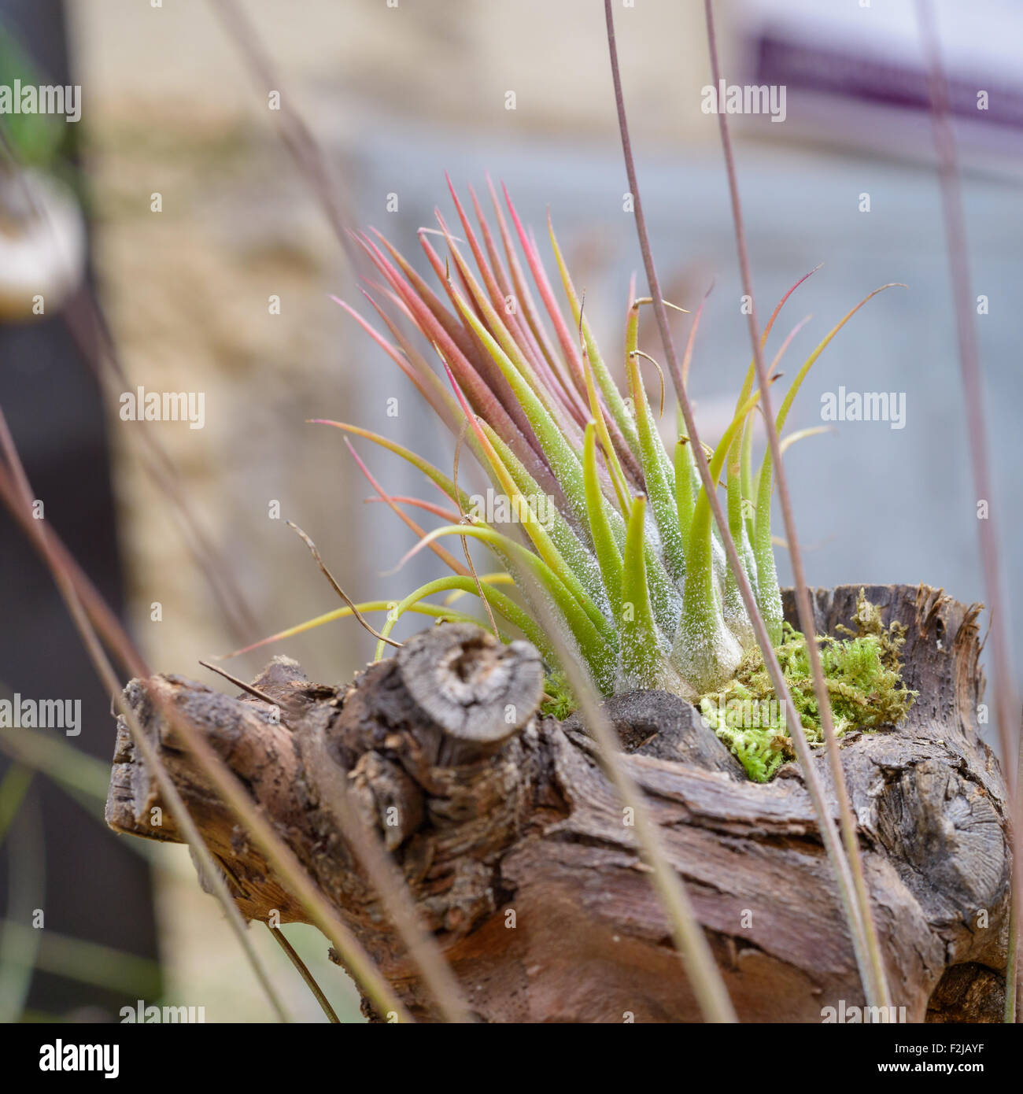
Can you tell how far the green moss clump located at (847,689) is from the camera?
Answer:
22.2 centimetres
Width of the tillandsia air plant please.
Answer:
10.5 centimetres
